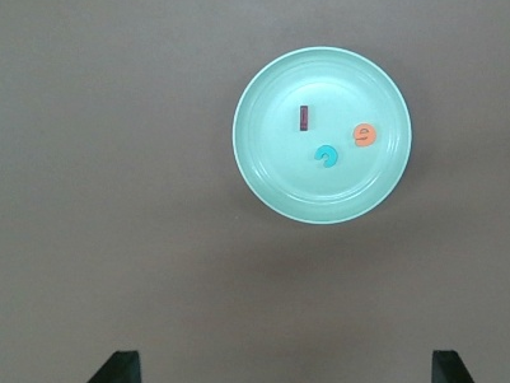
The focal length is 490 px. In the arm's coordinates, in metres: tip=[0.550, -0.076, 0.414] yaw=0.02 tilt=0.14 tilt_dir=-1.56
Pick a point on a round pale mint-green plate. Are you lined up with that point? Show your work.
Round pale mint-green plate: at (345, 92)
Going straight down, the gripper lands at: (310, 147)
Offset right in the image ~ 0.040 m
Offset up in the image ~ 0.061 m
Image right, in the arm's axes = (cos(yaw), sin(yaw)) = (cos(0.02), sin(0.02)) = (1.000, 0.020)
Image up, in the arm's axes = (-sin(yaw), cos(yaw)) = (-0.020, 1.000)
Move = offset right * image right + offset up * image up = 0.040 * (1.000, 0.020) + 0.061 * (-0.020, 1.000) = (0.039, 0.062) m
New position = tip + move = (0.550, -0.076) + (0.039, 0.062) = (0.589, -0.014) m
Length of the move = sqrt(0.039**2 + 0.062**2) = 0.073 m
Lined up (within 0.02 m)? 0.073 >= 0.02, so no
